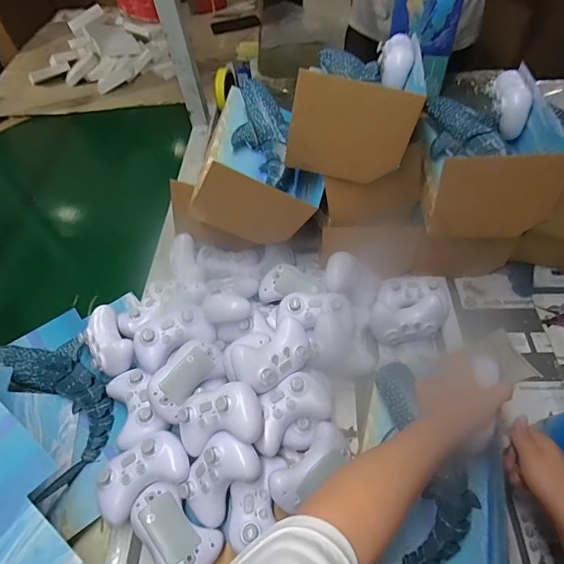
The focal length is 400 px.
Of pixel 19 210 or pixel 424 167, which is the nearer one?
pixel 424 167

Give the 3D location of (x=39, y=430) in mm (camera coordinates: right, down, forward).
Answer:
(-324, 199, 547)

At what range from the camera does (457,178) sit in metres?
0.499

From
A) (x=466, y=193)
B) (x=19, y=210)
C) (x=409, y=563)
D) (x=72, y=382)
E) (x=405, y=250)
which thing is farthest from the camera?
(x=19, y=210)

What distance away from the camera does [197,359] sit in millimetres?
541

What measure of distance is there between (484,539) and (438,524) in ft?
0.171

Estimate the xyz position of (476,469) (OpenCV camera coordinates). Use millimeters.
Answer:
(230, 221, 461)

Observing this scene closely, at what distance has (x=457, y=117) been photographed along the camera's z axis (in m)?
0.626

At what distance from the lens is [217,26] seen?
1464mm

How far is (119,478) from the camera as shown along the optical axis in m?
0.482

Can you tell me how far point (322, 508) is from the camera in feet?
1.096

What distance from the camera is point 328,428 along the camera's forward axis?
500mm

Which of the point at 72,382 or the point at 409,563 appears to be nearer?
the point at 409,563

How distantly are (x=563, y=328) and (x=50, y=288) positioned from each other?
153.0 cm

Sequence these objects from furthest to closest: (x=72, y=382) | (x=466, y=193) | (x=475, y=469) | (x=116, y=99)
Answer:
(x=116, y=99) > (x=72, y=382) > (x=466, y=193) > (x=475, y=469)

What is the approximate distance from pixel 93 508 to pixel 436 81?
1042 millimetres

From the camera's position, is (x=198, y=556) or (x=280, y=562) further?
(x=198, y=556)

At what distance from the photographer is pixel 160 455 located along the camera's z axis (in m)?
0.489

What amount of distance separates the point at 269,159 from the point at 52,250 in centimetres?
116.8

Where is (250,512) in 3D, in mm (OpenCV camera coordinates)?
(-37, 270, 467)

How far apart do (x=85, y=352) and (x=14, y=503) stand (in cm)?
26.5

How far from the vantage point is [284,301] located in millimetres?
603

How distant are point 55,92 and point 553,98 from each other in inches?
55.41
